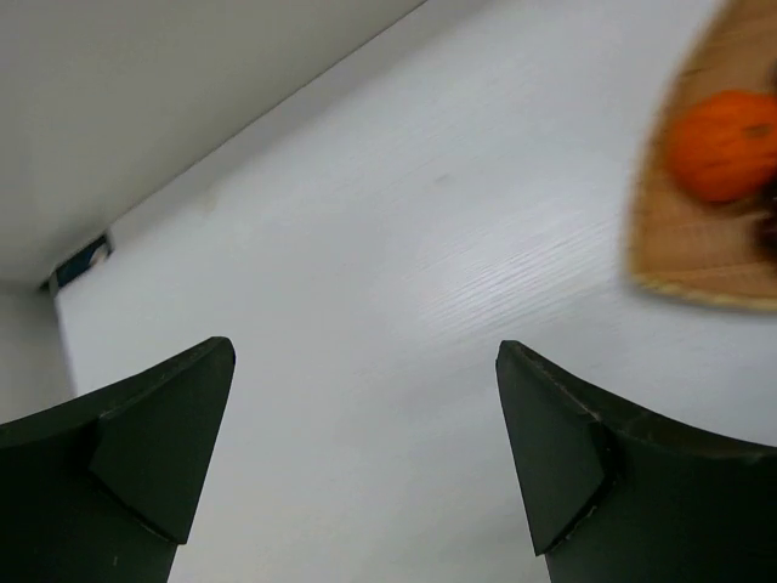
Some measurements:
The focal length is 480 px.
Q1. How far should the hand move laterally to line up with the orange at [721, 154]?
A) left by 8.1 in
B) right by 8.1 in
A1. B

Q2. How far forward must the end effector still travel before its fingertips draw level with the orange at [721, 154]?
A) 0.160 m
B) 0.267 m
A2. A

